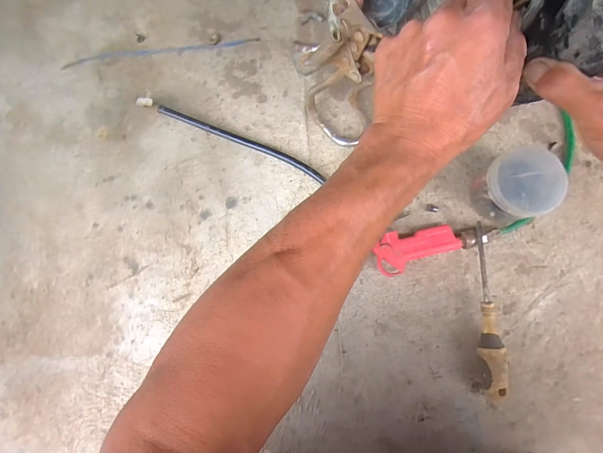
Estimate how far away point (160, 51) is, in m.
0.509
